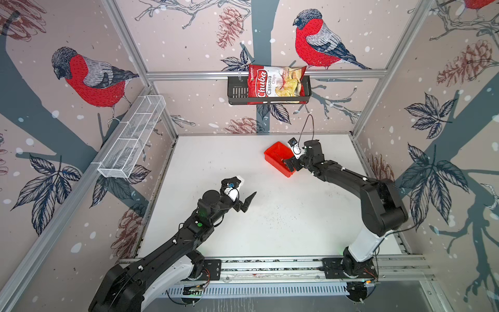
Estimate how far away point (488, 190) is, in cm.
54.9
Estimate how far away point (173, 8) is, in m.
0.758
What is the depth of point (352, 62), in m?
0.929
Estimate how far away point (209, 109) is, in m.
1.131
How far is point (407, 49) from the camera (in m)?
0.840
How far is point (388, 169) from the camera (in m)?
0.964
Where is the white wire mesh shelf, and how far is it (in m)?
(119, 162), 0.706 m
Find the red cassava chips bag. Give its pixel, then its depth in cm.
(264, 81), 89.0 cm
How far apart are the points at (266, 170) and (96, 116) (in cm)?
77.7
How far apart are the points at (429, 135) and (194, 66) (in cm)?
105.2
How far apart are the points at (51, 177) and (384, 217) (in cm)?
90.6
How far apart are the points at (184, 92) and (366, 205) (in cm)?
100.0
